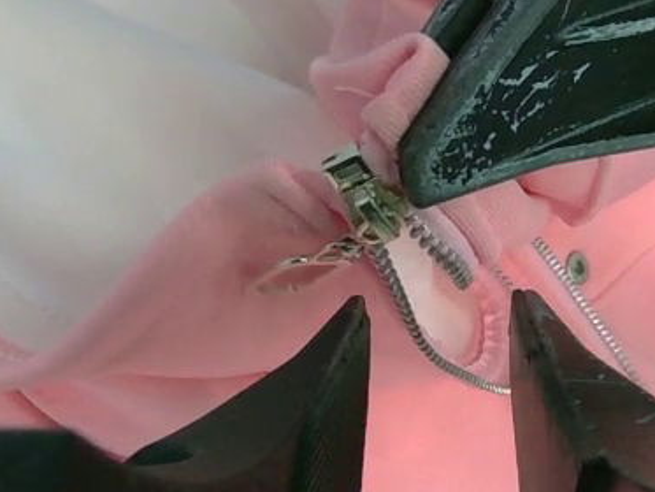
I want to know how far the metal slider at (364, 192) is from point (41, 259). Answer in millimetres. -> I get 115 mm.
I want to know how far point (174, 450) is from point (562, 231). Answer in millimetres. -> I get 252 mm.
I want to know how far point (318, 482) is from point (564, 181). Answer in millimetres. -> I get 119 mm.
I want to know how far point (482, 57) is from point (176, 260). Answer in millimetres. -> I get 70 mm.
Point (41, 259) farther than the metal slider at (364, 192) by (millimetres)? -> Looks like 81 mm.
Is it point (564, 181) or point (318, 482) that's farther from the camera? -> point (564, 181)
